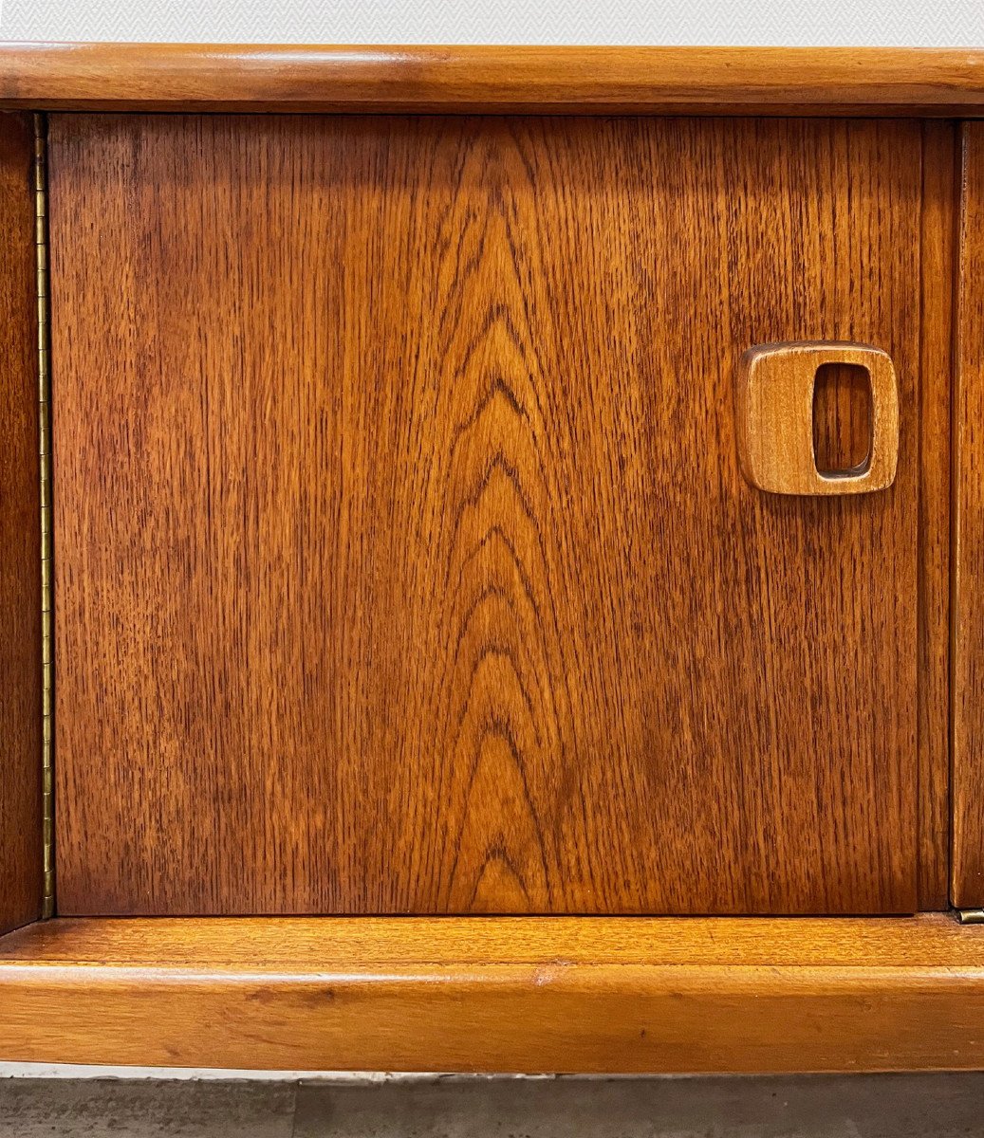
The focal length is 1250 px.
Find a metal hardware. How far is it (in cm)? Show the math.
Location: (46, 494)
Endpoints: (40, 119), (51, 915)
Apparent size = √((51 - 40)² + (915 - 119)²) = 796 px
Actual size ≈ 37.5 cm
Distance = focal length · actual size / apparent size = 1250 · 37.5 / 796 = 58.9 cm
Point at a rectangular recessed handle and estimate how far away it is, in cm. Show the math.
Location: (794, 417)
Endpoints: (737, 397), (898, 444)
Apparent size = √((898 - 737)² + (444 - 397)²) = 168 px
Actual size ≈ 7.7 cm
Distance = focal length · actual size / apparent size = 1250 · 7.7 / 168 = 57.3 cm
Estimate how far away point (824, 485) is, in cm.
57.4
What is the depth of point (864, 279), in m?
0.588
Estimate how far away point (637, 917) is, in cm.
60.5
